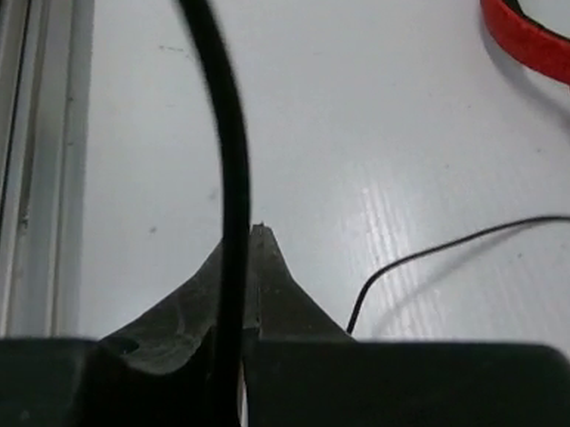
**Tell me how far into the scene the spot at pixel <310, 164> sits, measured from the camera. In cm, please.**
I'd estimate 33.2 centimeters.

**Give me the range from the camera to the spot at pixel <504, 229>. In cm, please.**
Its depth is about 29.1 centimeters.

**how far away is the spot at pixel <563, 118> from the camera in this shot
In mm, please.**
Roughly 312 millimeters from the viewpoint.

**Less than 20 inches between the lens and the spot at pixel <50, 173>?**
yep

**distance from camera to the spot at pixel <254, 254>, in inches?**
Its depth is about 4.8 inches.

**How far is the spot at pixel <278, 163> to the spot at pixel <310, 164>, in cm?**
~1.9 centimeters

